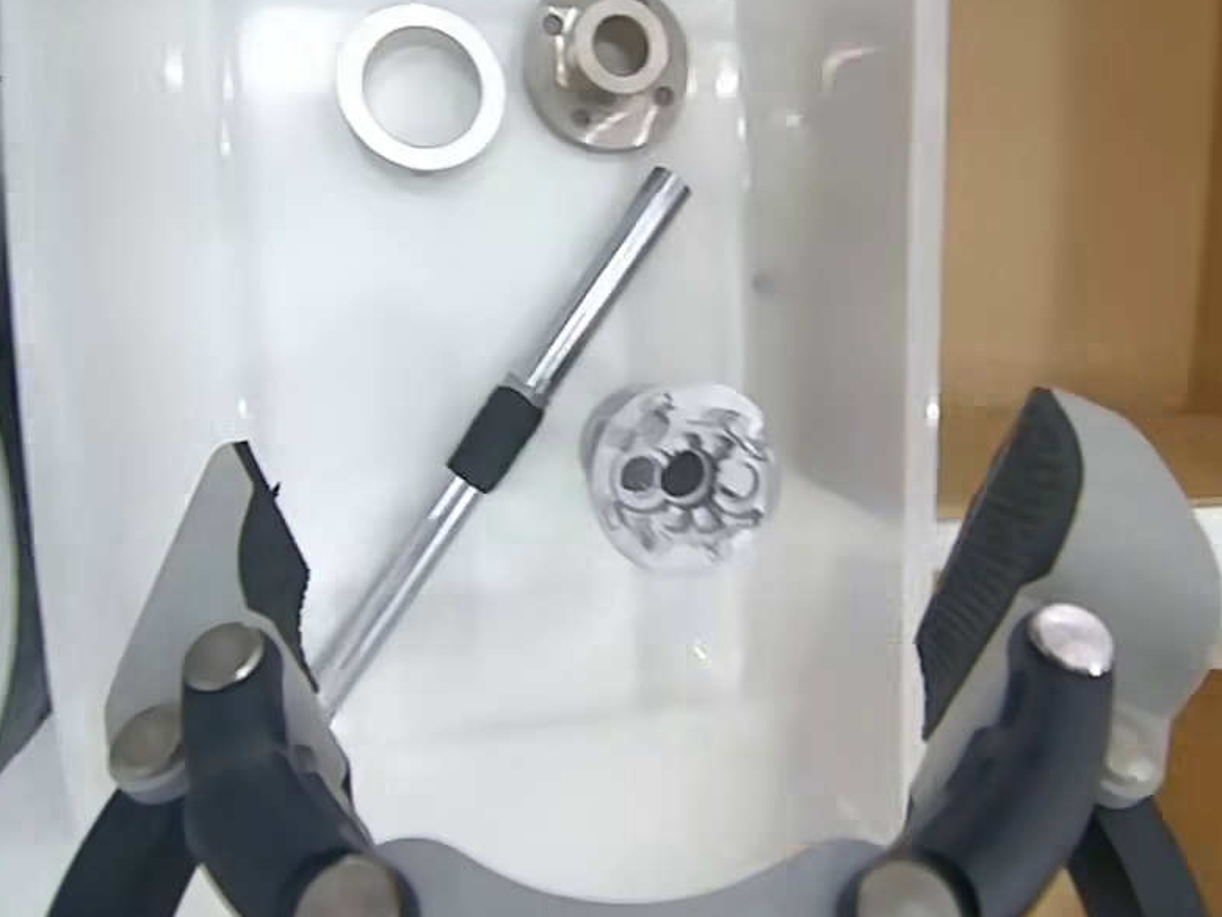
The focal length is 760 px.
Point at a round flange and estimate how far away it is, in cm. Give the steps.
Pixel: (605, 49)
Endpoints: (522, 53), (689, 73)
Span in the image = sqrt((689 - 522)^2 + (73 - 53)^2) = 168 px
True span ≈ 5.6 cm
Depth = focal length * true span / span in the image = 760 * 5.6 / 168 = 25.3 cm
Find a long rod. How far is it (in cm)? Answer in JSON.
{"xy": [508, 417], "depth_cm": 24.2}
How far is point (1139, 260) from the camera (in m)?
0.331
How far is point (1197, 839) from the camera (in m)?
0.329
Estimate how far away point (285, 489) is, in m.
0.237
